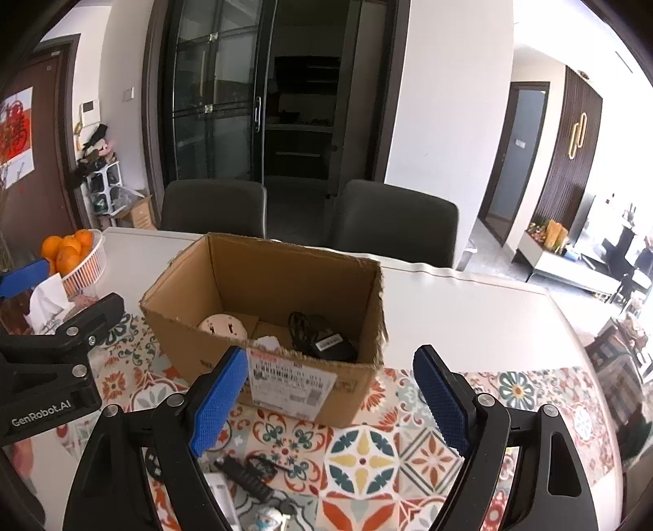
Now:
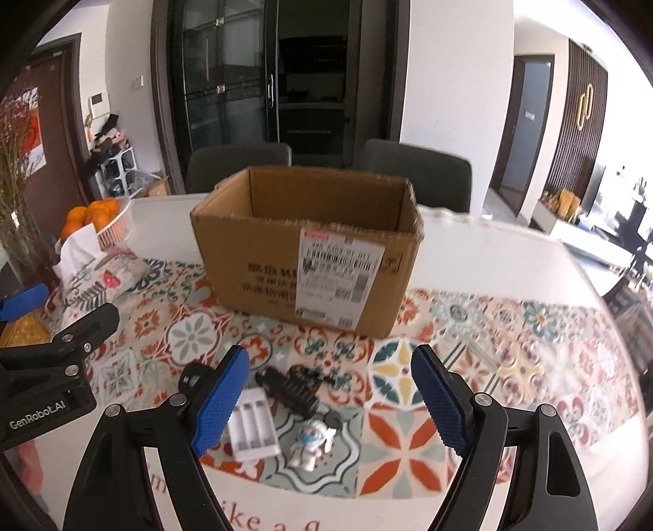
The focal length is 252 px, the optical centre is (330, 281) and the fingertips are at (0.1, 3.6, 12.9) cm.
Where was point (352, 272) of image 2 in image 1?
[304, 386]
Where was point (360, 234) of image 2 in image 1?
[310, 361]
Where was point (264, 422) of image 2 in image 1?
[224, 503]
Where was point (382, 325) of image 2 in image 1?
[341, 419]
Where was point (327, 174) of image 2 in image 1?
[293, 250]
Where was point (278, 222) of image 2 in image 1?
[224, 334]
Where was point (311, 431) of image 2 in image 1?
[266, 519]
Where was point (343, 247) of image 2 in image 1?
[293, 369]
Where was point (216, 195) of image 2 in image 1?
[171, 272]
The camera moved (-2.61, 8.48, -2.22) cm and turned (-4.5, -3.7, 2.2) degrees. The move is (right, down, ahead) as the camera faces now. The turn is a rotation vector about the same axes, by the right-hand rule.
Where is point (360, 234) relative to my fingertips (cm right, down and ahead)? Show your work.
In image 1: (310, 361)
Lens distortion: small
Corrected for the turn = (310, 361) rotated by (4.5, 3.7, -2.2) degrees = (329, 340)
Parallax in y = 340 - 234 = 106 px
Pixels from centre = 340 - 281 = 59 px
Depth = (focal length · move down - pixels from centre · move ahead) / parallax = (252 · 8.48 - 59 · (-2.22)) / 106 = (2136.96 - (-130.98)) / 106 = 2267.94 / 106 = 21.4 cm
Right of the camera ≈ 2.7 cm
Down from the camera ≈ -4.1 cm
Offset = (right, down, depth) - fingertips = (2.7, -4.1, 21.4) - (0.1, 3.6, 12.9) = (2.6, -7.7, 8.5) cm
Would the fingertips close on that exact spot? no
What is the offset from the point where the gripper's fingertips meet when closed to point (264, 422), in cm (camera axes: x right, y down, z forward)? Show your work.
In image 1: (224, 503)
Lens distortion: too large to triangulate
Depth by eye ≈ 22.0 cm
Right of the camera ≈ -6.7 cm
Down from the camera ≈ 14.3 cm
Offset = (right, down, depth) - fingertips = (-6.7, 14.3, 22.0) - (0.1, 3.6, 12.9) = (-6.8, 10.7, 9.1) cm
Would the fingertips close on that exact spot? no
